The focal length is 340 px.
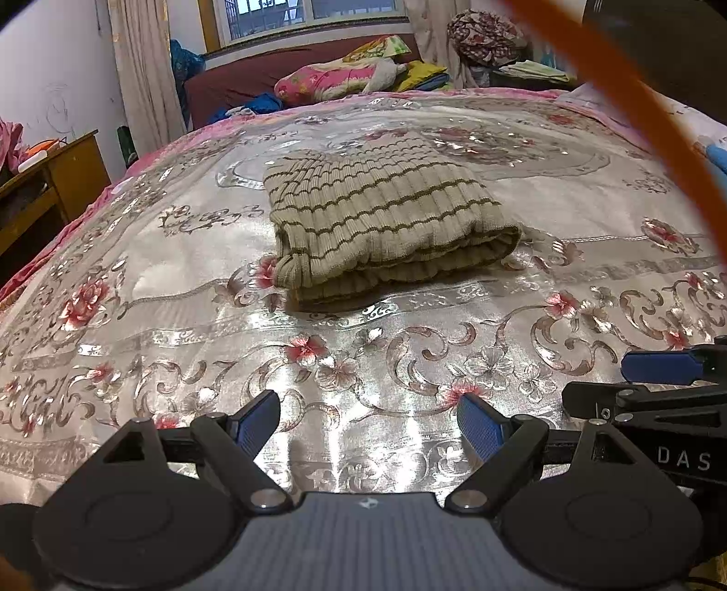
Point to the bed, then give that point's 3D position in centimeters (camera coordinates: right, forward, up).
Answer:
(135, 255), at (-28.3, 35.7, 5.4)

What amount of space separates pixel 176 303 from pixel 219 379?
0.351 feet

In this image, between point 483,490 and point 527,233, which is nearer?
point 483,490

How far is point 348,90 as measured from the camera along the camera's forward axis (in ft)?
5.204

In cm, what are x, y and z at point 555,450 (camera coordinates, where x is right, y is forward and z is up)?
(5.6, 8.1, -4.4)

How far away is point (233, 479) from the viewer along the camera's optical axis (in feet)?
0.209

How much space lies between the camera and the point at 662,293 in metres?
0.212

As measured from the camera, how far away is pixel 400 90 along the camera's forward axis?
166.7 cm

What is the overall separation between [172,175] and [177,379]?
63.5 cm

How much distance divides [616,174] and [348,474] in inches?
21.92

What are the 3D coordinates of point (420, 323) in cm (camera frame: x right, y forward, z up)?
(3.8, 22.5, -1.8)

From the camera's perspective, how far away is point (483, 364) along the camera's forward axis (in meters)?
0.192

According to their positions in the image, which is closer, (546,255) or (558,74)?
(546,255)

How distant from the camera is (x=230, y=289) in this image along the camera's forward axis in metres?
0.270

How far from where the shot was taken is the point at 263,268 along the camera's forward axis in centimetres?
28.8

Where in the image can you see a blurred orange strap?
(640, 117)

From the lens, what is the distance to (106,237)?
452 mm

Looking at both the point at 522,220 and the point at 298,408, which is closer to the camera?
the point at 298,408

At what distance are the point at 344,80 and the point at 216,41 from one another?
122.7 centimetres
